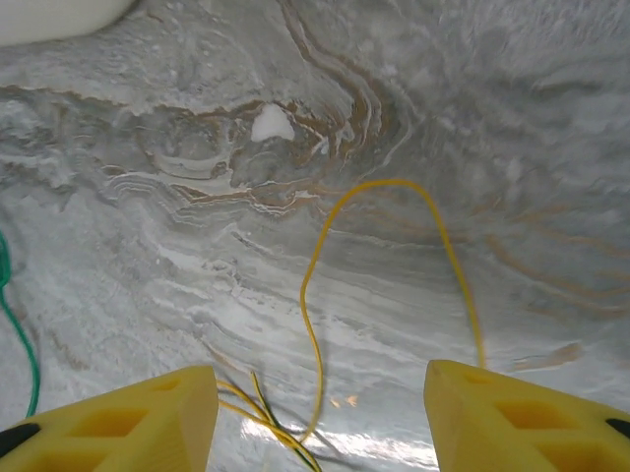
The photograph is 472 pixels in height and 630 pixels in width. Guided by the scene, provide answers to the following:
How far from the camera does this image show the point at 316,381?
0.546 ft

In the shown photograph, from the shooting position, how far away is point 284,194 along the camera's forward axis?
0.573 ft

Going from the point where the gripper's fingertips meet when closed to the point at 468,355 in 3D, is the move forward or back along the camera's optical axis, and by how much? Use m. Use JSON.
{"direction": "forward", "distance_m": 0.055}

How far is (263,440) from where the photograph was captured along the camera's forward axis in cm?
17.3

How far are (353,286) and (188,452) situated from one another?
0.099 meters

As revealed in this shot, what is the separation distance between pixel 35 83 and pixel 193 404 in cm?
24.0

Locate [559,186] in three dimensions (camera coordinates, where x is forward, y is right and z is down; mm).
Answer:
(141, 90, -19)

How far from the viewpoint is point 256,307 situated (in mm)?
177

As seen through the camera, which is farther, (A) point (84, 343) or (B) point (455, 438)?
(A) point (84, 343)

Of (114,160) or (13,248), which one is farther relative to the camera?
(13,248)

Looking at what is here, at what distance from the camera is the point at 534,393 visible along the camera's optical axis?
7.3 cm

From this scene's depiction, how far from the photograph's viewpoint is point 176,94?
195 millimetres

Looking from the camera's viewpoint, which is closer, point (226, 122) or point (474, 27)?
point (474, 27)

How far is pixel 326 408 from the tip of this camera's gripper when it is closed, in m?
0.081

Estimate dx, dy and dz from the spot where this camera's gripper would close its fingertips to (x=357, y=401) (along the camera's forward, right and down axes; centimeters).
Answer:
(6.7, 1.6, 3.4)

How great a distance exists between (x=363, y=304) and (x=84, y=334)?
0.155 meters

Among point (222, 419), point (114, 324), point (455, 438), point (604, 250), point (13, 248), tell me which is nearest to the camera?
point (455, 438)

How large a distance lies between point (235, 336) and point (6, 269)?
0.155m

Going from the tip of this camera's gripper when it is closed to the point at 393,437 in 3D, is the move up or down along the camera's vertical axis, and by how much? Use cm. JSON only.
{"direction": "down", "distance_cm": 4.7}

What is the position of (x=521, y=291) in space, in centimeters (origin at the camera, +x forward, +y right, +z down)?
(14.4, 7.7, 2.1)

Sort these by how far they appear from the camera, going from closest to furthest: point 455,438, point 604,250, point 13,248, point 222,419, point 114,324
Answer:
point 455,438 < point 604,250 < point 222,419 < point 114,324 < point 13,248

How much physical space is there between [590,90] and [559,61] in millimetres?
16

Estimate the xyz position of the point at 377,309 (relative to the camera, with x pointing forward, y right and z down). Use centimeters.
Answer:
(16.0, 2.5, 3.0)

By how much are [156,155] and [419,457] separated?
0.185m

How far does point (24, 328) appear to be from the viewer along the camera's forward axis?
0.726ft

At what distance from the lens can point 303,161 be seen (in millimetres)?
172

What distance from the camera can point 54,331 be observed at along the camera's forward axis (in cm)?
21.4
